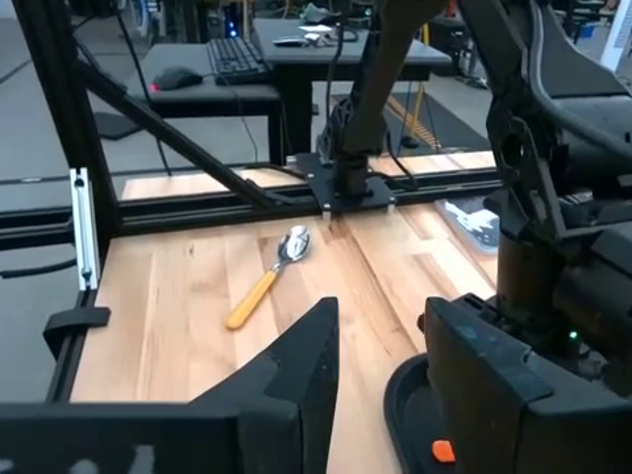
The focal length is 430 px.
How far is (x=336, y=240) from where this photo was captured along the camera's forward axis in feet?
1.997

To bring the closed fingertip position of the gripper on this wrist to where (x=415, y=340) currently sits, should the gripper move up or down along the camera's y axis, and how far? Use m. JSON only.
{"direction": "down", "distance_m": 0.093}

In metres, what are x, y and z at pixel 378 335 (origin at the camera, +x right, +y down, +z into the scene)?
(0.069, 0.107, 0.460)

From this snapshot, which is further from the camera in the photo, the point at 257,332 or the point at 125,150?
the point at 125,150

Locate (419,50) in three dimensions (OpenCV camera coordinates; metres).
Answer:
(0.262, -0.469, 1.058)

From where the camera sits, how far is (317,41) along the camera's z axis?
3.612 feet

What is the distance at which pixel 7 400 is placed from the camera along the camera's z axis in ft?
1.308

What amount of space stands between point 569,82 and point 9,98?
4559mm

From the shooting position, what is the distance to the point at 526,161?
224 millimetres

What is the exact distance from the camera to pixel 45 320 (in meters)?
0.484

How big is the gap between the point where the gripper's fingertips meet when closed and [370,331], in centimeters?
37.0

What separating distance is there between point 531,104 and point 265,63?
0.940 meters

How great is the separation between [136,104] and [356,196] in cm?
32.7

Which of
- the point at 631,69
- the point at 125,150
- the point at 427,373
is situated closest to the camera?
the point at 427,373

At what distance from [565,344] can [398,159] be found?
1.971ft

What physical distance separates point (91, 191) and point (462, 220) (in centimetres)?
51.3

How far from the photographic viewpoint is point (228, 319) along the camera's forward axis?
0.474 meters

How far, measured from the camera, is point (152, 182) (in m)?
0.735

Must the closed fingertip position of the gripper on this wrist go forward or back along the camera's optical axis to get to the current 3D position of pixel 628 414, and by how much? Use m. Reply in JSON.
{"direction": "back", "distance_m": 0.067}

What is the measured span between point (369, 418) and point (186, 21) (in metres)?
3.672

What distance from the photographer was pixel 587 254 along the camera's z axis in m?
0.207

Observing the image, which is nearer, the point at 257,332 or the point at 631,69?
the point at 257,332

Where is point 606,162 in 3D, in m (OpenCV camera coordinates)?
(0.147, -0.038, 0.205)

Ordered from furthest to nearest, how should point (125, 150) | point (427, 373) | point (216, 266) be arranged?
point (125, 150) > point (216, 266) > point (427, 373)

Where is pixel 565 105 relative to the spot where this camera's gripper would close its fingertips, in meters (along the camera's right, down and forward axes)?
(0.112, -0.088, 0.106)

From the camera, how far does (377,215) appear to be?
668 millimetres

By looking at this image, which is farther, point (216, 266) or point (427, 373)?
point (216, 266)
